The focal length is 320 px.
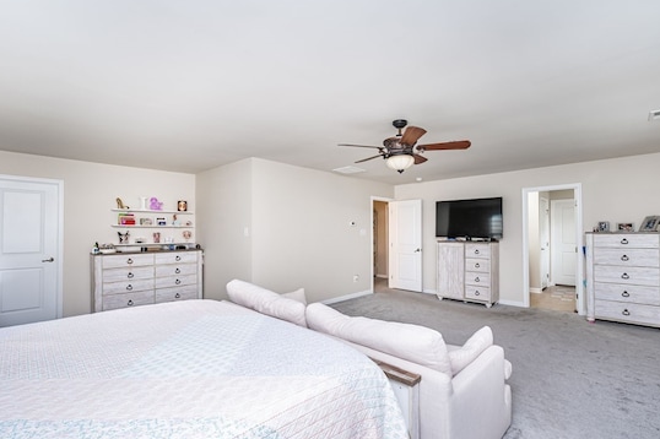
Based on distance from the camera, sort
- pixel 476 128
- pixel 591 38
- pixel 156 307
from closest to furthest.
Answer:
pixel 591 38
pixel 156 307
pixel 476 128

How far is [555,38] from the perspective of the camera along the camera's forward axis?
175cm

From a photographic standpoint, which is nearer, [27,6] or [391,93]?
[27,6]

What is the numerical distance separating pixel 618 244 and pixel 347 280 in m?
4.05

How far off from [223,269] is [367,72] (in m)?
3.82

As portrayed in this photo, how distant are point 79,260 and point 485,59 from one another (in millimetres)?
5554

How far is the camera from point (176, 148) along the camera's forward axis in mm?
4124

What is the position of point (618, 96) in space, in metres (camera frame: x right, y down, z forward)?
(2.28, -0.97, 2.45)

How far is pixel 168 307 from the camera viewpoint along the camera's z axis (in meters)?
2.42

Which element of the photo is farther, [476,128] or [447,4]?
[476,128]

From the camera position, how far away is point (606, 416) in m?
2.10

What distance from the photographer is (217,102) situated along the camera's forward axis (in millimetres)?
2707

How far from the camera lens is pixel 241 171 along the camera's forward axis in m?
4.75

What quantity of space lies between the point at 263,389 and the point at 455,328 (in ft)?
11.9

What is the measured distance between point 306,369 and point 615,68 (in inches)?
104

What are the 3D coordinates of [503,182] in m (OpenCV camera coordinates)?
(3.09, -0.66, 5.57)

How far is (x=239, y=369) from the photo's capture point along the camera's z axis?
131 centimetres

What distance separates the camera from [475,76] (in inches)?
86.1

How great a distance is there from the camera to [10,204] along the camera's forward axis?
431 cm

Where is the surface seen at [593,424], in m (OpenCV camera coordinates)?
(1.76, 1.37, 2.01)

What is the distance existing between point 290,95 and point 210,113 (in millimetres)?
870

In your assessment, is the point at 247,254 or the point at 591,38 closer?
the point at 591,38

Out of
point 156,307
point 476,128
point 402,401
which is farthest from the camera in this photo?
point 476,128
